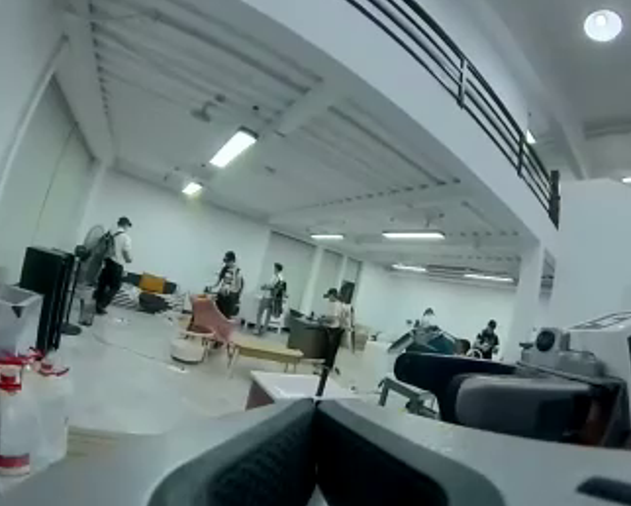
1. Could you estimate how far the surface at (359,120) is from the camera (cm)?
The depth is 247.2cm.
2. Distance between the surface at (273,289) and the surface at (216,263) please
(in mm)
That's roughly 1258mm.
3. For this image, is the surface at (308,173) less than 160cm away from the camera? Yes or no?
No.
